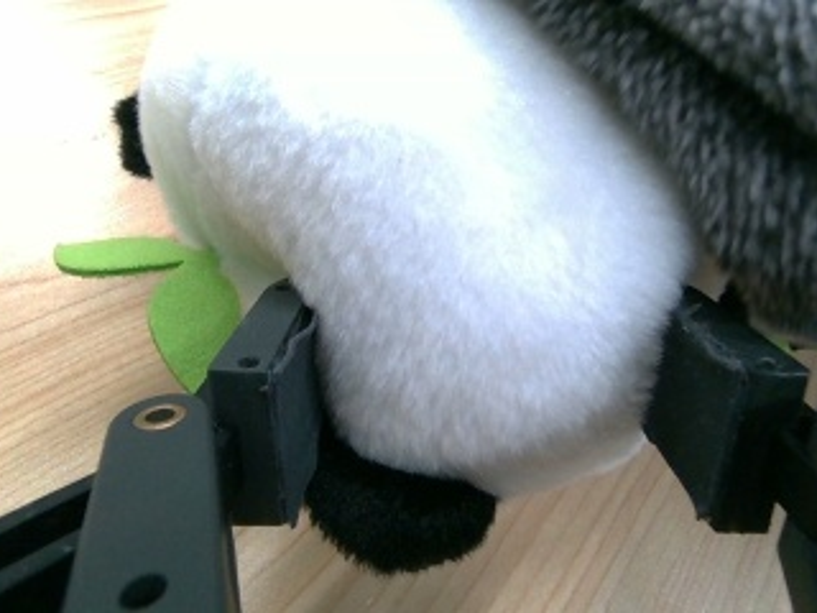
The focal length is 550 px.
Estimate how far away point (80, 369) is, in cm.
14.1
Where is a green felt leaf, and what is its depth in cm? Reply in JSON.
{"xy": [141, 254], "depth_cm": 16.6}
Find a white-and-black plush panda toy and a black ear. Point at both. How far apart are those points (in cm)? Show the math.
White-and-black plush panda toy: at (397, 162), depth ≈ 9.5 cm
Black ear: at (404, 522), depth ≈ 9.8 cm
Difference in the image plane ≈ 6.3 cm
Depth difference = 9.8 - 9.5 = 0.3 cm
Distance = sqrt(difference in the image plane^2 + depth difference^2) = sqrt(6.3^2 + 0.3^2) = 6.3 cm
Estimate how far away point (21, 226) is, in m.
0.163
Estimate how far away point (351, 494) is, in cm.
10.1
